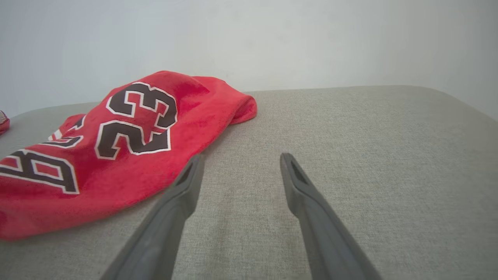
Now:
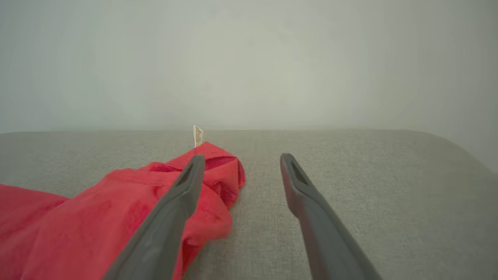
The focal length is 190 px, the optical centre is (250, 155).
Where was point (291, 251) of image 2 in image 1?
[304, 141]
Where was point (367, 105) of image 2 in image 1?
[360, 74]
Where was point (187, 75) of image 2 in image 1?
[204, 47]
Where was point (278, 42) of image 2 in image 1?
[284, 17]
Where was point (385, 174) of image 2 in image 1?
[372, 105]
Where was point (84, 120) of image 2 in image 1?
[106, 92]
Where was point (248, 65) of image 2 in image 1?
[258, 37]
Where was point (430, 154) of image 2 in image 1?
[408, 97]
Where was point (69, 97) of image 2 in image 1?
[94, 69]
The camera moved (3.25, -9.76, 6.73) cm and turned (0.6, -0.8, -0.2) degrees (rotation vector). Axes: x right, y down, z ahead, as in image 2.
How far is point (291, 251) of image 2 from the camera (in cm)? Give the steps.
Match in image 1: (304, 141)
Lens distortion: small
Without the rotation = (304, 141) rotated by (-0.6, 0.8, 0.2) degrees = (307, 143)
Parallax in y = 143 − 251 = -108 px
Pixels from centre = 143 − 155 = -12 px
Depth = (focal length × move down − pixels from centre × move ahead) / parallax = (190 × (-9.76) − (-12) × 6.73) / (-108) = (-1854.4 − (-80.76)) / (-108) = -1773.64 / (-108) = 16.4 cm
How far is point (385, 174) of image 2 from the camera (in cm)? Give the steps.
Match in image 1: (372, 105)
Lens distortion: small
Without the rotation = (372, 105) rotated by (-0.6, 0.8, 0.2) degrees = (376, 107)
Parallax in y = 107 − 174 = -67 px
Pixels from centre = 107 − 155 = -48 px
Depth = (focal length × move down − pixels from centre × move ahead) / parallax = (190 × (-9.76) − (-48) × 6.73) / (-67) = (-1854.4 − (-323.04)) / (-67) = -1531.36 / (-67) = 22.9 cm
